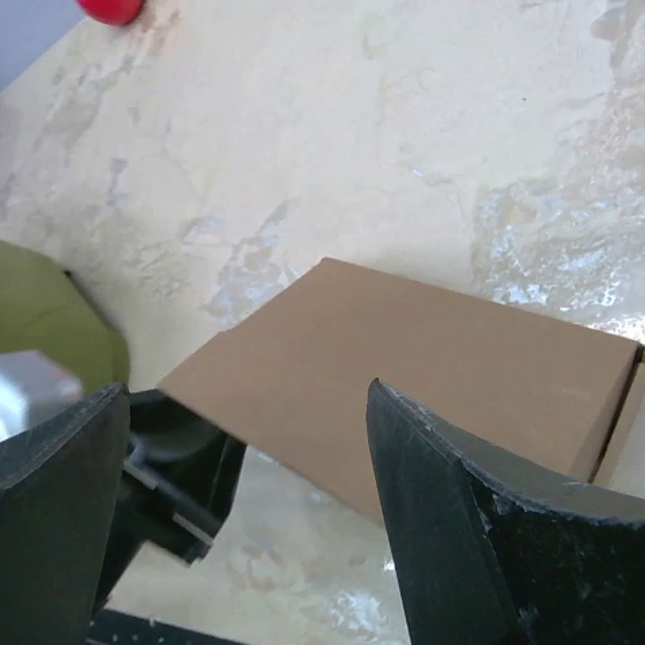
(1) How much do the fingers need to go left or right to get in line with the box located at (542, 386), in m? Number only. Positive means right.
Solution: +0.125
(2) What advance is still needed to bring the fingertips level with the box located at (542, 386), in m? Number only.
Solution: 0.043
